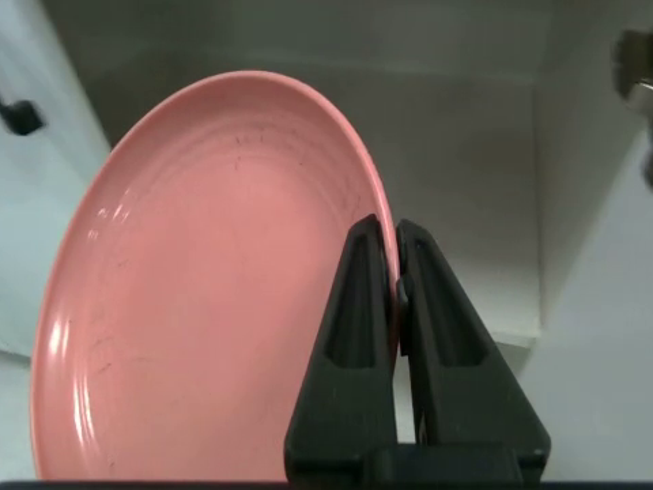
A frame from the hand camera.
Estimate the distance between the camera and the pink plate seen at (199, 285).

18.4 centimetres

Estimate the camera's range to point (640, 417).

20.9 centimetres

Could you estimate how far point (85, 339) is from the camera?

20.2 centimetres

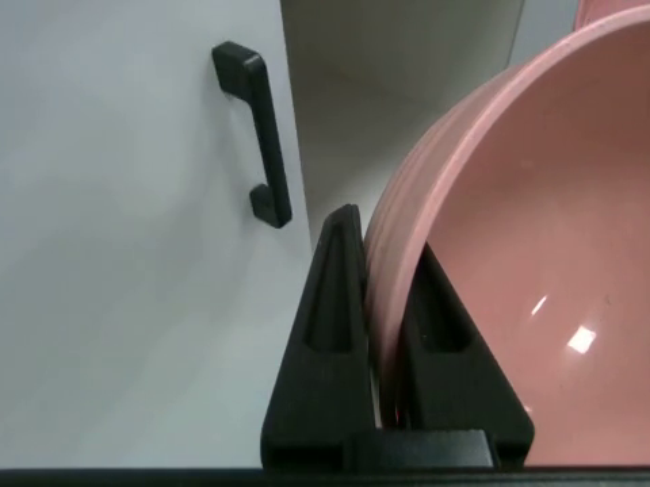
Estimate the distance between the camera and point (320, 27).

68.4 centimetres

Estimate the camera's range to the pink bowl seen at (584, 244).

16.4 centimetres

Could you estimate how far point (605, 414) is from the camera?

16.5 centimetres

